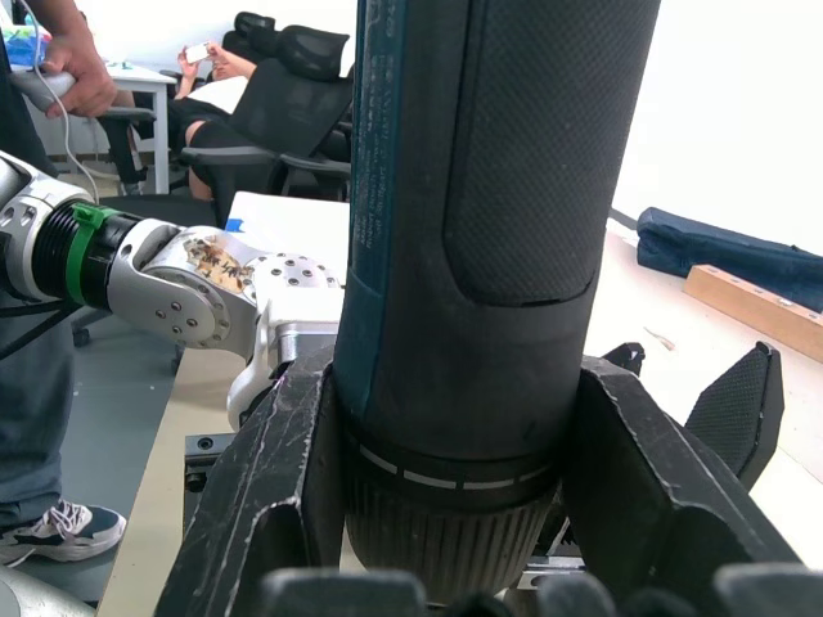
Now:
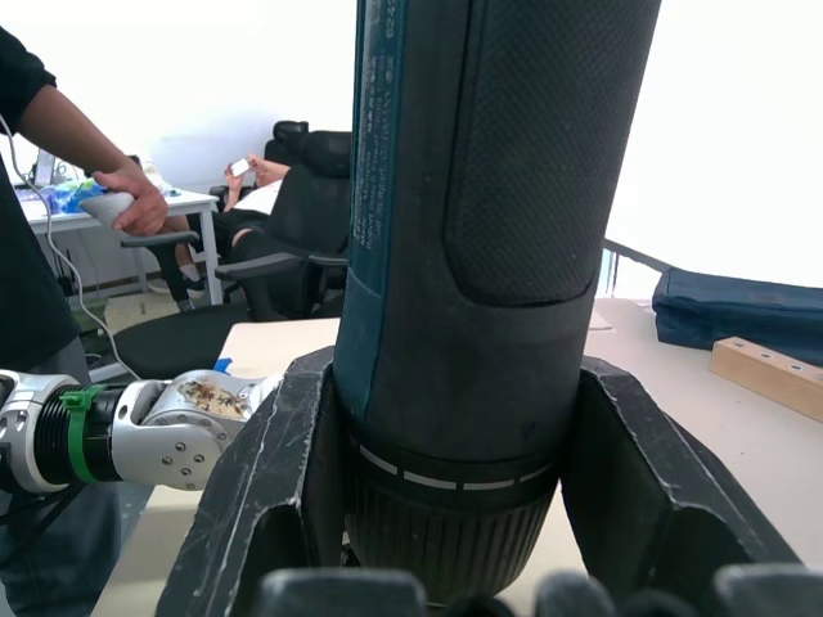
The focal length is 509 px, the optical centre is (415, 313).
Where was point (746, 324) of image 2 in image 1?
[717, 257]
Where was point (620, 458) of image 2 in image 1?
on the gripper
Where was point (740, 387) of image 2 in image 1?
[707, 306]
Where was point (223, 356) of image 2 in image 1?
[233, 217]
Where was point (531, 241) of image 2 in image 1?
on the gripper
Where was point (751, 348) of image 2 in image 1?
[722, 274]
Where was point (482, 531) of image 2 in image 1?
on the gripper
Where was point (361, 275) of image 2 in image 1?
on the gripper
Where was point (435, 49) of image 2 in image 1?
on the gripper
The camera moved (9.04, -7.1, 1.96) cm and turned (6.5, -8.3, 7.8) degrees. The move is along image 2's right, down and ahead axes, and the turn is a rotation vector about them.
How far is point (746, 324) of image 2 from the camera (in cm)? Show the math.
Same point in image 1: (717, 257)
Lens distortion: small
Corrected for the turn = (717, 257) rotated by (-6.5, 8.3, -7.8) degrees = (815, 263)
Disparity in x = 815 - 746 = 69 px
Pixels from centre = 815 - 415 = 400 px
Depth = (focal length * move right - pixels from centre * move ahead) / disparity = (509 * 9.04 - 400 * 1.96) / 69 = (4601.36 - 784) / 69 = 3817.36 / 69 = 55.3 cm
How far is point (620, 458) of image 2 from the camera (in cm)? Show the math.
Same point in image 1: it moves with the camera, so can't triangulate
Depth: about 6.7 cm
